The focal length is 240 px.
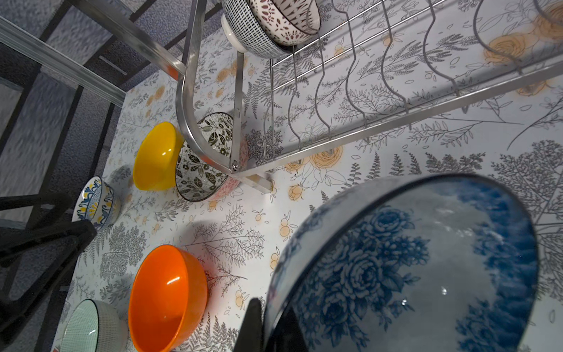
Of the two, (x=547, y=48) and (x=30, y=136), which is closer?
(x=547, y=48)

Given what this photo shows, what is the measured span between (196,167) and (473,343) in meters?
0.328

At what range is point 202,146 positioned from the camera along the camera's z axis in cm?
22.2

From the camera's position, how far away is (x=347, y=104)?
0.934 feet

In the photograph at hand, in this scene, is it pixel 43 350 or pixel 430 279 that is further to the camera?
pixel 43 350

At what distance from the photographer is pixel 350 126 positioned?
0.273 m

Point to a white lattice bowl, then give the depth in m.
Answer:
(269, 9), 0.232 m

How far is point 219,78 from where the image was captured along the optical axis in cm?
44.3

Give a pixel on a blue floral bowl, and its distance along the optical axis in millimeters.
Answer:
(412, 276), 128 millimeters

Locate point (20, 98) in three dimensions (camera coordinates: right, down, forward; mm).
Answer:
(-615, -169, 516)

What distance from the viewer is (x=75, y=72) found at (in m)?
0.603

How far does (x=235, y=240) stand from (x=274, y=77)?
232 mm

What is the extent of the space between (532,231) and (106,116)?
2.862 ft

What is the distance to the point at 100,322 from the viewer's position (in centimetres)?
30.9

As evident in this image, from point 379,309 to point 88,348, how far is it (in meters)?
0.446

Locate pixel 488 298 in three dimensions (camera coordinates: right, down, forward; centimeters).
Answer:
(9.6, 5.3, 11.7)

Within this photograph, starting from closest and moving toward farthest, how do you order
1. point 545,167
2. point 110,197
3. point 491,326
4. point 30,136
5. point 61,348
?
point 491,326 → point 545,167 → point 61,348 → point 110,197 → point 30,136

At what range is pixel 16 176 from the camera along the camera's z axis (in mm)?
490

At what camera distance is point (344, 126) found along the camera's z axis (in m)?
0.277
